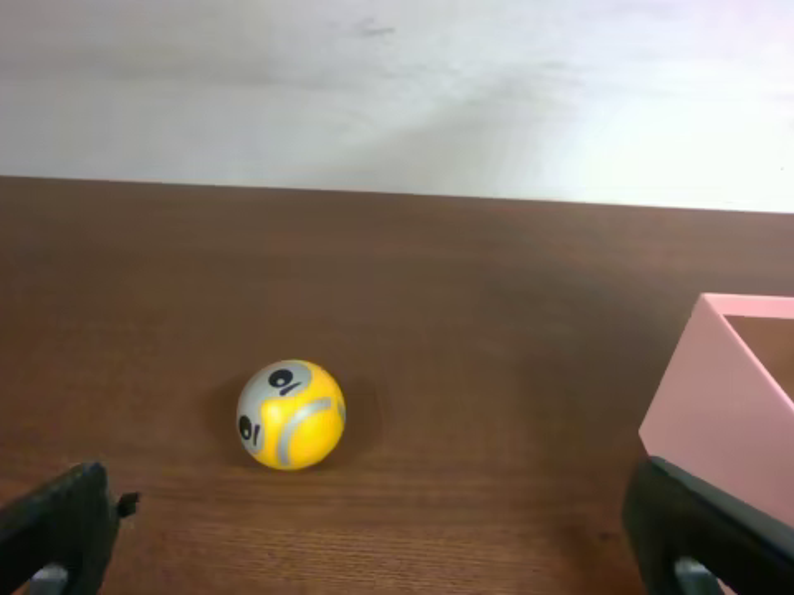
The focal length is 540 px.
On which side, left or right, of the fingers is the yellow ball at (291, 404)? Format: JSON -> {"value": "left"}
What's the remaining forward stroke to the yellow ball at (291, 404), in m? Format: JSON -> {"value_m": 0.152}
